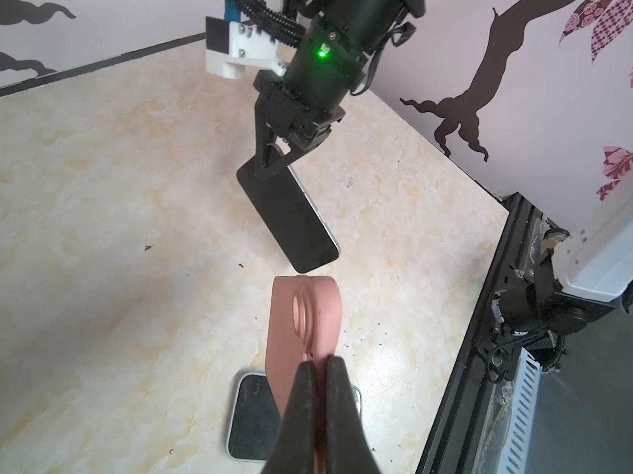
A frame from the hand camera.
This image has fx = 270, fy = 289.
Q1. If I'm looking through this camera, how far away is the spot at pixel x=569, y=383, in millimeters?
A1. Its depth is about 449 millimeters.

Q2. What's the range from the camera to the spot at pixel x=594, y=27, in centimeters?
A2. The spot at pixel x=594, y=27 sits about 43.1 centimeters away.

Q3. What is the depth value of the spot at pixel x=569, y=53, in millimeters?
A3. It's 462 millimeters away.

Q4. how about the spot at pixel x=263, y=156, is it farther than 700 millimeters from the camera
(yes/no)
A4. No

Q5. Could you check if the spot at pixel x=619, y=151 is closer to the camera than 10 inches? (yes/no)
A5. No

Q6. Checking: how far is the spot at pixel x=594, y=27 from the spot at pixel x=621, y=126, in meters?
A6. Approximately 0.170 meters.

